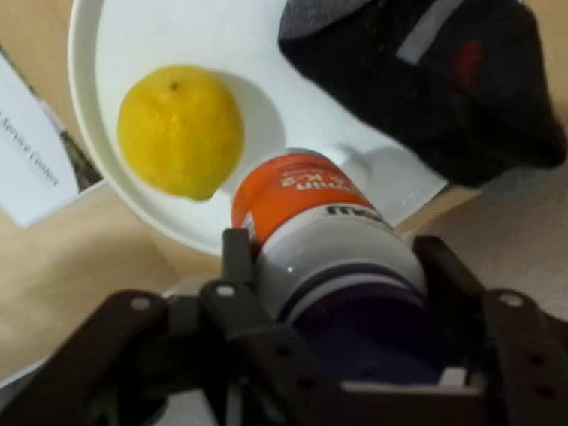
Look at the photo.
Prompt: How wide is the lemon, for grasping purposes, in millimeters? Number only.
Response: 66

